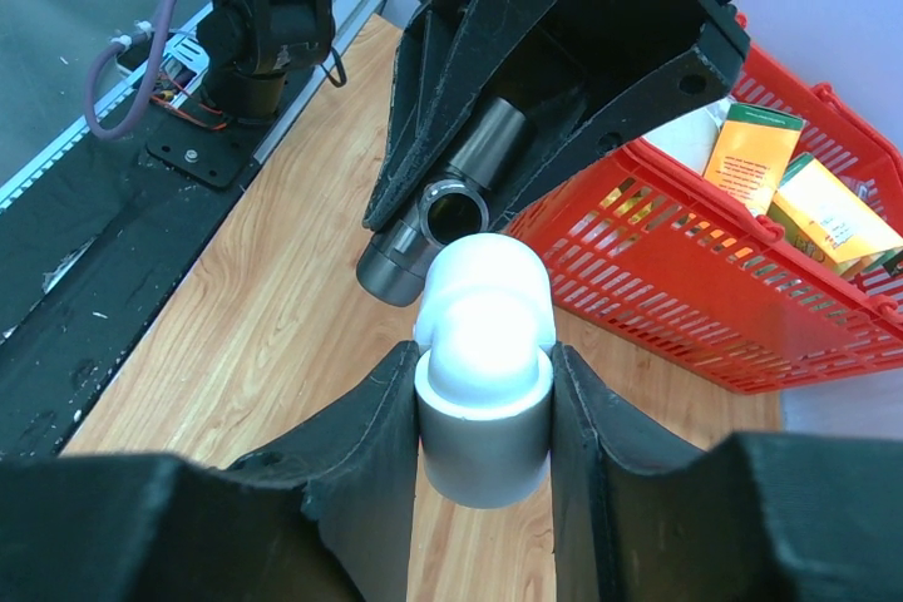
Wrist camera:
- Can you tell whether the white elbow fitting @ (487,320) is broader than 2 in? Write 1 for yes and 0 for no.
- 0
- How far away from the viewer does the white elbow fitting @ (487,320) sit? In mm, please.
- 128 mm.
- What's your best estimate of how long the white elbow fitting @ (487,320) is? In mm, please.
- 72 mm.
